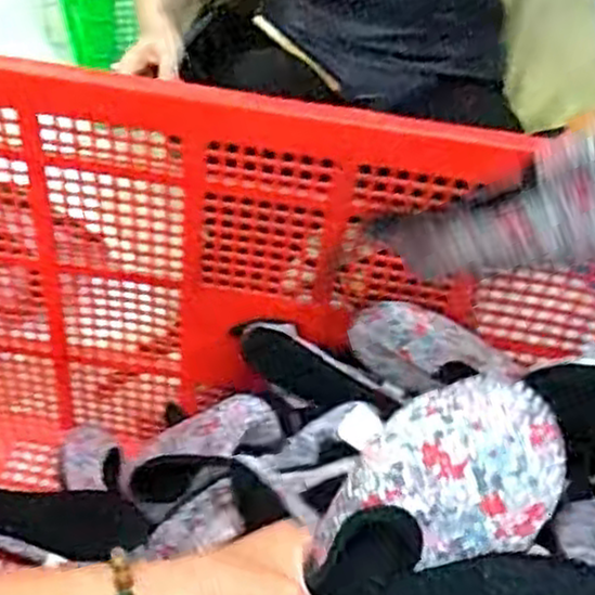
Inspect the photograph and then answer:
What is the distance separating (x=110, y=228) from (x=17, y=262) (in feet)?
0.427

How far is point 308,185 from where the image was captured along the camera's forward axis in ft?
2.482

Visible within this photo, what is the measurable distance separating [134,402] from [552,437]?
2.151ft

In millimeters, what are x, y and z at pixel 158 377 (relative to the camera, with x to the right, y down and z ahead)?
(-167, 97, 966)

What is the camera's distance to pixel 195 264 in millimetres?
856

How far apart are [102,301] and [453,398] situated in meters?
0.572

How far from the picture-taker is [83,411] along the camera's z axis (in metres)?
1.010

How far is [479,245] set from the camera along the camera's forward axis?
55.9cm

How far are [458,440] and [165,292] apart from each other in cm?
53.0

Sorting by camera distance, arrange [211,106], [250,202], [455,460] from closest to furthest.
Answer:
[455,460] → [211,106] → [250,202]

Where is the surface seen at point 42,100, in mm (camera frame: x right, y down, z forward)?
(-226, -175, 717)

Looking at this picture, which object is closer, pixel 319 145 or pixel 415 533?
pixel 415 533

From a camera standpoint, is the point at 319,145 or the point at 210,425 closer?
the point at 319,145

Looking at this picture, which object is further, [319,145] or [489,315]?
[489,315]

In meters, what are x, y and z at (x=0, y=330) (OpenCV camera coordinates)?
(-0.350, 0.038, 0.942)

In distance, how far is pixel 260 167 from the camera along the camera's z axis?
0.748 metres

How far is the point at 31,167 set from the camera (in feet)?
2.562

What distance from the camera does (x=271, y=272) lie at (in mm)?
847

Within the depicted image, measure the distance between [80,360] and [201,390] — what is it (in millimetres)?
151

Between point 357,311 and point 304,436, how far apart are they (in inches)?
5.96

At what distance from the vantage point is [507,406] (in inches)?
16.74

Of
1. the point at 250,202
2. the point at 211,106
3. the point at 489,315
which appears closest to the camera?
the point at 211,106

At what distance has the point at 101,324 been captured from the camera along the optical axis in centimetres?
93.3
